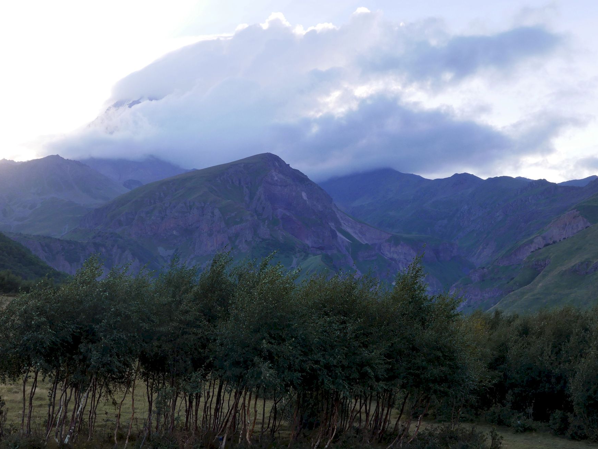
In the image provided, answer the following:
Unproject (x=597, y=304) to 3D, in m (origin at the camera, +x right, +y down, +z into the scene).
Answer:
(34.35, 9.30, 53.48)

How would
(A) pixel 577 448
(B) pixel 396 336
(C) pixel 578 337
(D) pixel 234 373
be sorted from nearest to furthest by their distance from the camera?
(D) pixel 234 373
(B) pixel 396 336
(A) pixel 577 448
(C) pixel 578 337

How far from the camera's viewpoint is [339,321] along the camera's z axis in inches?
1217

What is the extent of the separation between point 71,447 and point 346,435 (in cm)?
1813

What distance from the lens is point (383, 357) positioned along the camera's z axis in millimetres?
30183

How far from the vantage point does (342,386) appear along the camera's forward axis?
28.3 m

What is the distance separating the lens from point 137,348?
1082 inches

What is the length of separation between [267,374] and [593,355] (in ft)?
109

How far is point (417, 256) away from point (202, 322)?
19.1m

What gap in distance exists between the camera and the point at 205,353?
1176 inches

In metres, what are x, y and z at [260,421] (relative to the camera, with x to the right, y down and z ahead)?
(-3.85, 19.83, 46.56)

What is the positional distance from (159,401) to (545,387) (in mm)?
40656

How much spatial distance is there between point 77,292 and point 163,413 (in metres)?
11.6

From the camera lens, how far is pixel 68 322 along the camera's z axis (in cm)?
2586

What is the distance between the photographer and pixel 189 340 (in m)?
28.6

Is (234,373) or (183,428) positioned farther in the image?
(183,428)

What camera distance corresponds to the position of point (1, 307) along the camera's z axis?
93.3ft

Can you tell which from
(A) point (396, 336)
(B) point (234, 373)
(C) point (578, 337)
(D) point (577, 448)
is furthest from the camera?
(C) point (578, 337)

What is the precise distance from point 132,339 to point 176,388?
5.17m

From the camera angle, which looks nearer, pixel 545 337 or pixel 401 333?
pixel 401 333

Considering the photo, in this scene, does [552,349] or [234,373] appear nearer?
[234,373]

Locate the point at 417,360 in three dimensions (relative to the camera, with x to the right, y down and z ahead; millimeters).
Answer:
(8040, 9304, 31558)

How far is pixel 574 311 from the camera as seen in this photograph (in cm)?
5651
